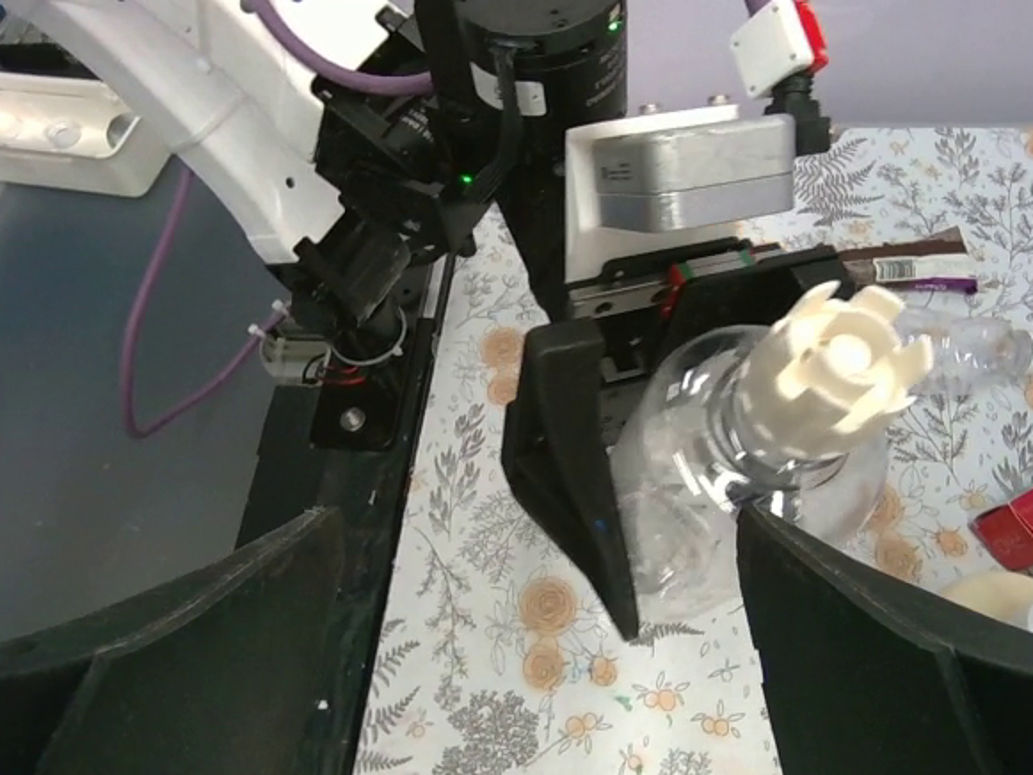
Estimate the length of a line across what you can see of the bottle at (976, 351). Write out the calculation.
Physical span ≈ 5.6 cm
Edges: (971, 392), (982, 318)
Span in the image = √((982 - 971)² + (392 - 318)²) = 75 px
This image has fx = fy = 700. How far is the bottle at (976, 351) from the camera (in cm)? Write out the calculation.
Depth = focal length · physical span / span in the image = 700 · 5.6 / 75 = 52.3 cm
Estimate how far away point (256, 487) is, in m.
0.543
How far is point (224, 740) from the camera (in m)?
0.094
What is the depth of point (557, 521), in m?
0.260
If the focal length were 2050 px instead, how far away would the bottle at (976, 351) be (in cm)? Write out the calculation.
Depth = focal length · physical span / span in the image = 2050 · 5.6 / 75 = 153.1 cm
